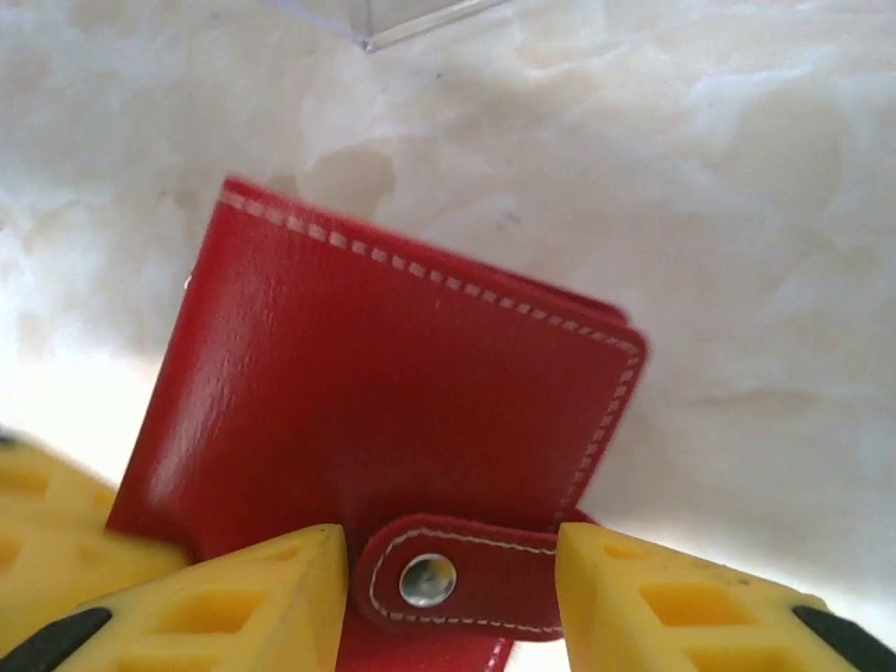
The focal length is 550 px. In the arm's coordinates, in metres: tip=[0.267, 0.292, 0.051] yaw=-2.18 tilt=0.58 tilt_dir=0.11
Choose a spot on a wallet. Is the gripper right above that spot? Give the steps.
Wallet: at (387, 385)
Going straight down, the gripper lands at: (451, 550)
Error right in the picture: about -0.006 m
Error up in the picture: about 0.028 m
Picture right, in the arm's axes = (cos(yaw), sin(yaw)) = (cos(-2.18), sin(-2.18)) = (-0.572, -0.820)
Picture up, in the arm's axes = (-sin(yaw), cos(yaw)) = (0.820, -0.572)
Move = error right * picture right + error up * picture up = -0.006 * (-0.572, -0.820) + 0.028 * (0.820, -0.572) = (0.026, -0.011) m
Goal = tip + move = (0.267, 0.292) + (0.026, -0.011) = (0.293, 0.281) m
Distance to move = sqrt(0.026^2 + (-0.011)^2) = 0.028 m
Lined up (within 0.02 m)? 0.028 >= 0.02, so no
